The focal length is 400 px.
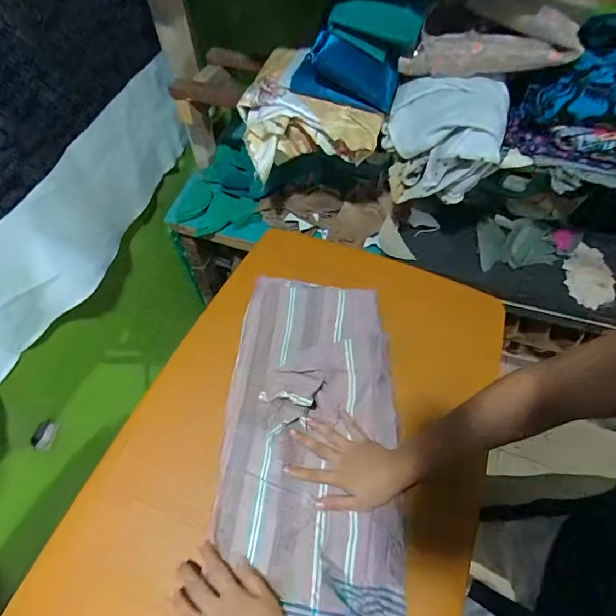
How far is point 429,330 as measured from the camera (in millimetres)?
746

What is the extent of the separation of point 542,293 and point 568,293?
5.1 centimetres

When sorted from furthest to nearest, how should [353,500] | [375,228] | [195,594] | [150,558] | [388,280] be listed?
[375,228] > [388,280] > [150,558] > [353,500] > [195,594]

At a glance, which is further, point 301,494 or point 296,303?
point 296,303

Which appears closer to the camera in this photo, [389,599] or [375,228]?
[389,599]

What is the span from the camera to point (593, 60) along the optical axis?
592 mm

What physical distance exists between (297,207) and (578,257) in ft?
2.050

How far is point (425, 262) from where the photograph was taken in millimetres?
885

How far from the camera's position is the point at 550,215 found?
968 millimetres

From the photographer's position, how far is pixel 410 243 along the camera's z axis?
89.0 cm

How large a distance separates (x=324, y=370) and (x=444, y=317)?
282 mm

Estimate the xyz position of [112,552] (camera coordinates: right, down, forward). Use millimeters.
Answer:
(-282, 351, 575)

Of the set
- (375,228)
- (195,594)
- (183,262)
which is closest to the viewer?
(195,594)

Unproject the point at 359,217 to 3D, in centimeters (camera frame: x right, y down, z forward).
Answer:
(11.9, -20.7, 91.9)

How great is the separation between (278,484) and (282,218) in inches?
22.88

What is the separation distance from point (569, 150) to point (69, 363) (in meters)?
1.151

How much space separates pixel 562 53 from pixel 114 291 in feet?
3.351

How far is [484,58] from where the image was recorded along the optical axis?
0.590m

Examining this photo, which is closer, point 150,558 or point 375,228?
point 150,558

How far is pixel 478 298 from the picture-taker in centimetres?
72.1

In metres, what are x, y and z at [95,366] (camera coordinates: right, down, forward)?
(-0.563, 0.156, 1.057)

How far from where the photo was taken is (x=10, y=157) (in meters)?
0.585

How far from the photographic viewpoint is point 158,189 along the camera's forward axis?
1019 millimetres
